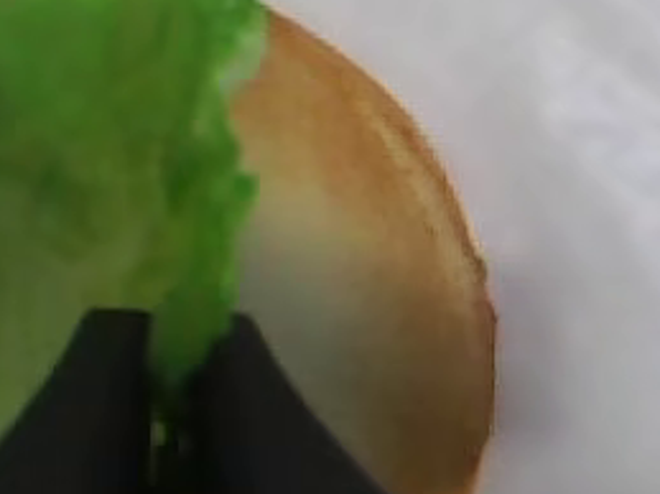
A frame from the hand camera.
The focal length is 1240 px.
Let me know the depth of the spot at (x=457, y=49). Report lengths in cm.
17 cm
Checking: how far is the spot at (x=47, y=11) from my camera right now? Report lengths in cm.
16 cm
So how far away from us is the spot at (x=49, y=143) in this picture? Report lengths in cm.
15 cm
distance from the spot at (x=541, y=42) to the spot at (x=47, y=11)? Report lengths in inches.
3 in
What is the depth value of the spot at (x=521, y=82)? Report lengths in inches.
7 in
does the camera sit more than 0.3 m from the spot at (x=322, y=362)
no
